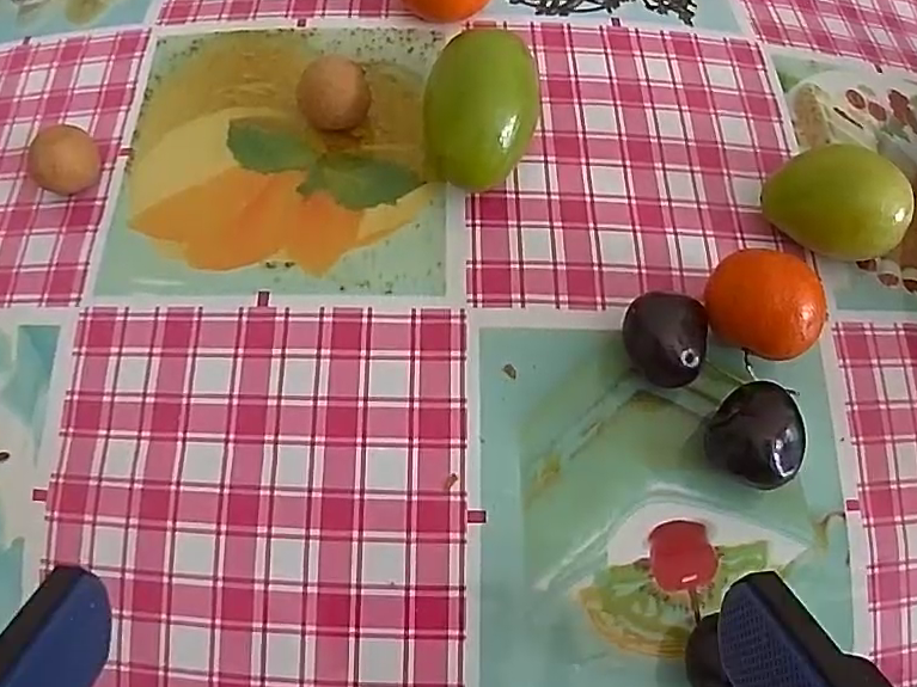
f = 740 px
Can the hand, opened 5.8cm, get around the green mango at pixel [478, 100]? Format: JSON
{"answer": true}
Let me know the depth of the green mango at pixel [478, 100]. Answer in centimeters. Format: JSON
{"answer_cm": 21.2}
